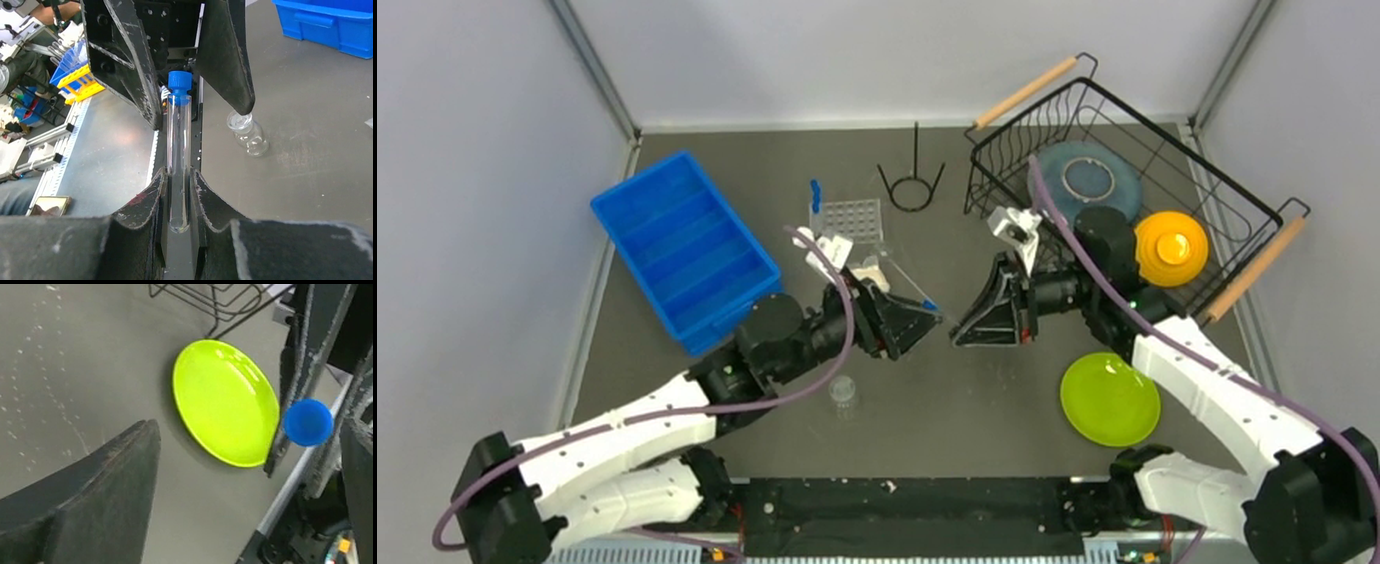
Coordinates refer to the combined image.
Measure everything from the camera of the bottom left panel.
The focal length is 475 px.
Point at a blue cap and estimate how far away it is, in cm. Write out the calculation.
Pixel: (308, 422)
Endpoints: (282, 422), (333, 422)
Size in the image = 333 - 282 = 51 px
Actual size ~ 1.4 cm
Distance = focal length * actual size / size in the image = 475 * 1.4 / 51 = 13.0 cm
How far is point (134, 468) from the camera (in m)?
0.12
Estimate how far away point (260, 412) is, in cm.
56.0
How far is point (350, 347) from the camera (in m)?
0.22
